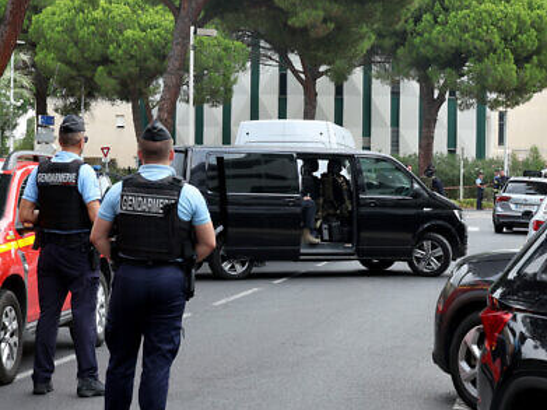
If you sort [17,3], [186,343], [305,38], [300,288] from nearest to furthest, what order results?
[186,343] < [300,288] < [17,3] < [305,38]

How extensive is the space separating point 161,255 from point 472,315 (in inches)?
100

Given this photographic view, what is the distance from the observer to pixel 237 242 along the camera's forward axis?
57.5 ft

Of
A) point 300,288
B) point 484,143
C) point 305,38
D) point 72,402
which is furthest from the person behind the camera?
point 484,143

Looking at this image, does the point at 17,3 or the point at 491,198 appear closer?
the point at 17,3

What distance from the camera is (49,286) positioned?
8.16 meters

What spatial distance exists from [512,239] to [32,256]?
70.6 ft

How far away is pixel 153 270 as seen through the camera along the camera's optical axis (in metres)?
6.18

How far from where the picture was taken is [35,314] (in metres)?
9.50

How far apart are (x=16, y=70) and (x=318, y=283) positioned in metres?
45.7

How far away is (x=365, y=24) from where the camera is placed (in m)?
39.5

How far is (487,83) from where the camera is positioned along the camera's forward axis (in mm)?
54150

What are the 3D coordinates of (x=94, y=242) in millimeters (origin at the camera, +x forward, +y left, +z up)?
(6441, 999, -211)

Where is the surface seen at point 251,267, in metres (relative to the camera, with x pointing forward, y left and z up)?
(18.22, 0.35, -1.00)

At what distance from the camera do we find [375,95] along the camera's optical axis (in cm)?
7121

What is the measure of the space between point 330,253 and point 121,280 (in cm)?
1194

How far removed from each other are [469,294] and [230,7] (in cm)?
3038

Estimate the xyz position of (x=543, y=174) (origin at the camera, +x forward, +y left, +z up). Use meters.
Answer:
(34.67, -8.20, 0.93)

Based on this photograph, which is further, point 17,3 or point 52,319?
point 17,3

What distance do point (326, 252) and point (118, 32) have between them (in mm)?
39775

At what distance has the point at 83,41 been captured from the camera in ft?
181

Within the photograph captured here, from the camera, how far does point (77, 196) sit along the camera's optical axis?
26.8 ft

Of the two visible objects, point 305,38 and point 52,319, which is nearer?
point 52,319
